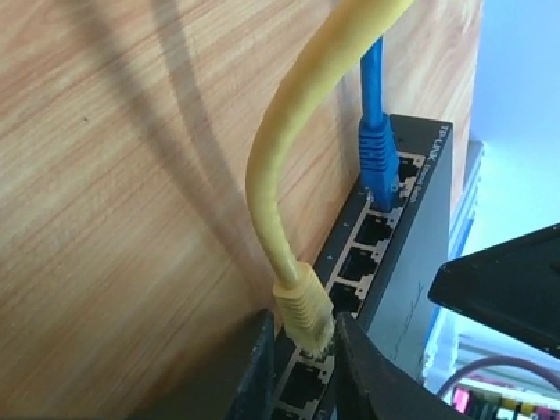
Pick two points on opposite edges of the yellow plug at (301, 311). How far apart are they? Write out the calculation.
True span: about 1.4 cm
Edges: (283, 317), (330, 302)
Span in pixels = sqrt((330 - 283)^2 + (317 - 302)^2) = 49 px
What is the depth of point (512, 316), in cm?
15.7
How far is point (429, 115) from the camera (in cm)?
27.5
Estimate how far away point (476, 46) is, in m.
0.35
